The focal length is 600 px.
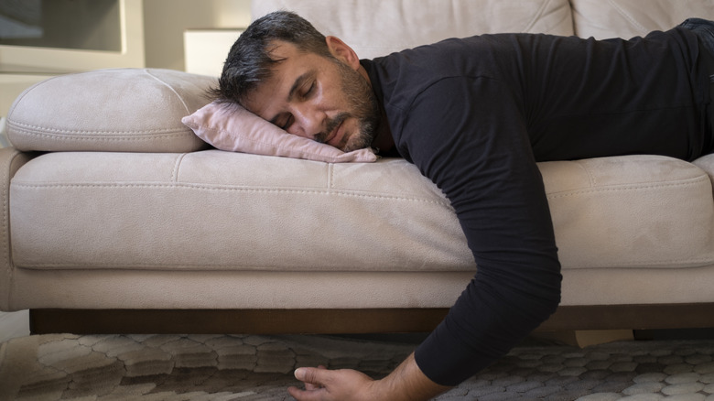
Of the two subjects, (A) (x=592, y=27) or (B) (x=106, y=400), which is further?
(A) (x=592, y=27)

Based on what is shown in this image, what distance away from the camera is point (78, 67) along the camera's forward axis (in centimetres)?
269

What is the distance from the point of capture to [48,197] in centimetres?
103

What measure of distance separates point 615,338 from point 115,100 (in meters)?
1.19

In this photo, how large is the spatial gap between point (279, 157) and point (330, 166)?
0.34 ft

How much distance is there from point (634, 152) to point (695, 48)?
0.26 meters

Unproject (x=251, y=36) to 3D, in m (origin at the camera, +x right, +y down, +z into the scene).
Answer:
(-0.21, -0.33, 1.20)

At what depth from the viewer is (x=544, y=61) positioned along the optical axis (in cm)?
113

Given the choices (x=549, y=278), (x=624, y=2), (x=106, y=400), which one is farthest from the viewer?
(x=624, y=2)

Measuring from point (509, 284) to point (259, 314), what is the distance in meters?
0.45

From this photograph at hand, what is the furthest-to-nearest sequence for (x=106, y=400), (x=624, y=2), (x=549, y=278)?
(x=624, y=2) > (x=106, y=400) > (x=549, y=278)

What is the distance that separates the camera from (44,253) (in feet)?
3.39

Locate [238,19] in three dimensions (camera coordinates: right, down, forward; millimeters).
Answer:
(-629, -959, 3180)

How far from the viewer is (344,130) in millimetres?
1153

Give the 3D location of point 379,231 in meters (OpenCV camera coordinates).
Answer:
(0.04, 0.05, 1.00)

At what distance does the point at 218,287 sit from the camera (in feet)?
3.46

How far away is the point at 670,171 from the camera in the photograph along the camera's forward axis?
1040 millimetres

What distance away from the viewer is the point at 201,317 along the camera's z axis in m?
1.08

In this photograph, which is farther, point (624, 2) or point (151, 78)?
point (624, 2)

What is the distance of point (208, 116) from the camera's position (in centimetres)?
113

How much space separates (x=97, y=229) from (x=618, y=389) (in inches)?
37.9

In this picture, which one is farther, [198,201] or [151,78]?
[151,78]

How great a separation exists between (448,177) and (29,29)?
91.7 inches
